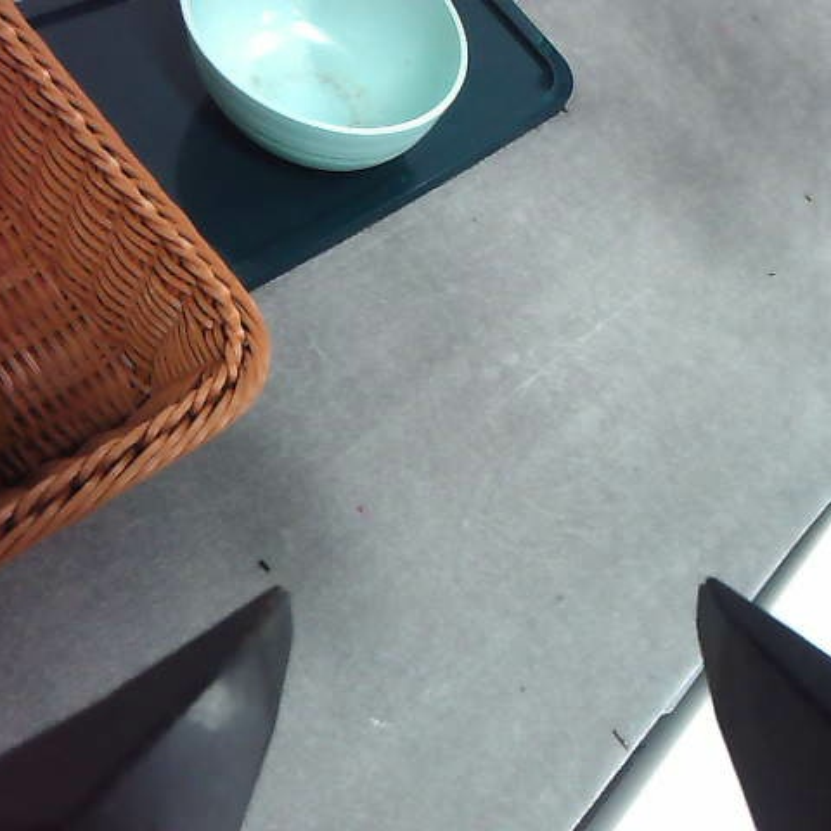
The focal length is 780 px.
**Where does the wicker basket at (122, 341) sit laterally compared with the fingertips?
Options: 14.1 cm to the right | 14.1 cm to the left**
14.1 cm to the left

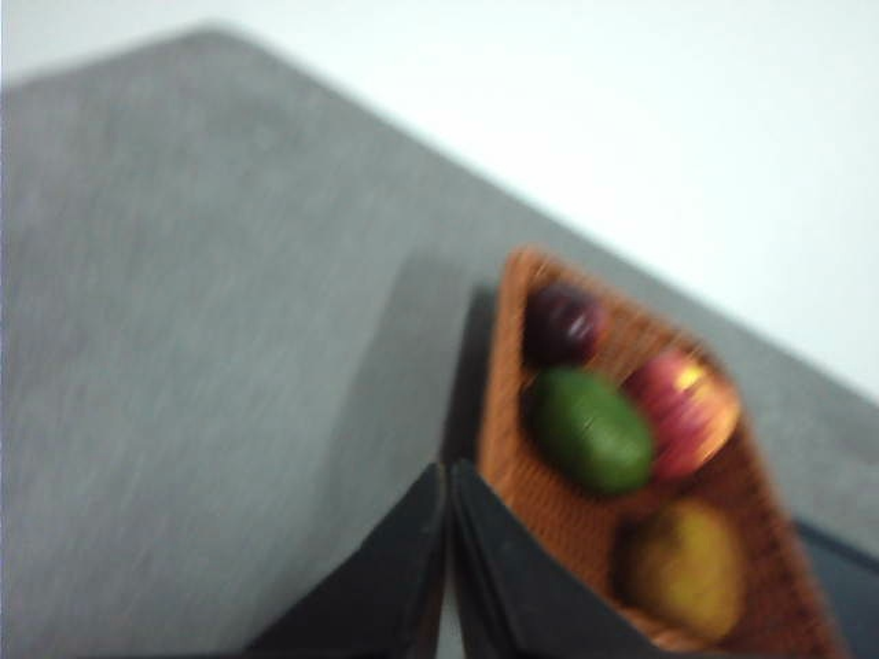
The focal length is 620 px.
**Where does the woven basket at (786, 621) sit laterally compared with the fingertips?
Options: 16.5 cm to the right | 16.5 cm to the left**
16.5 cm to the right

